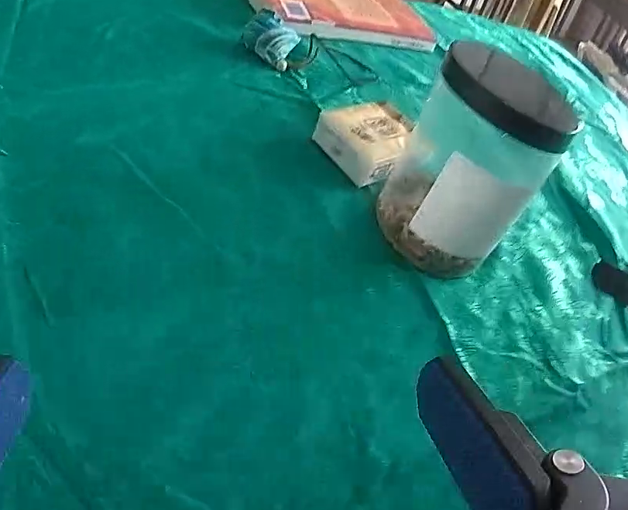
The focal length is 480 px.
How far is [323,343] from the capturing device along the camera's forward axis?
23.9 centimetres

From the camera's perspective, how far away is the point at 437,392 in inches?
4.39

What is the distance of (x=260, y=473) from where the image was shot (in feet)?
0.618

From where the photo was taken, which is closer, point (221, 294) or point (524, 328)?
point (221, 294)

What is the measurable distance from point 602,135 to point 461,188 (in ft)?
1.530

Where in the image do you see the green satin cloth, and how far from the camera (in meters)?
(153, 235), 0.249 meters

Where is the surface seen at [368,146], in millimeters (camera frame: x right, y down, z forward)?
(38, -71, 314)

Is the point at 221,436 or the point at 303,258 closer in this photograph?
the point at 221,436

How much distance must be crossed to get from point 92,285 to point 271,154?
0.514ft

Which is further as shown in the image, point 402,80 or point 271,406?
point 402,80

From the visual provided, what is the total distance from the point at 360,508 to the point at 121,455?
106mm

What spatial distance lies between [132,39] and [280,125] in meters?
0.169

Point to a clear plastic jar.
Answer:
(471, 166)

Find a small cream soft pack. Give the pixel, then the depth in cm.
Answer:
[362,142], 31.5 cm

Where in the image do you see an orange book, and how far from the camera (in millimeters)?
(339,3), 485 millimeters

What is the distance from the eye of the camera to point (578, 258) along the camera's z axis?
0.356 meters

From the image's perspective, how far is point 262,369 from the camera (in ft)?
0.721

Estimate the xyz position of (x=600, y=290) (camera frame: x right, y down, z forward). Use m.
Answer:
(0.236, 0.032, 0.340)

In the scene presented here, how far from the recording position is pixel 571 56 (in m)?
0.784

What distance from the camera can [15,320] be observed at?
0.192 metres

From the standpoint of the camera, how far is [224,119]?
33.3 cm
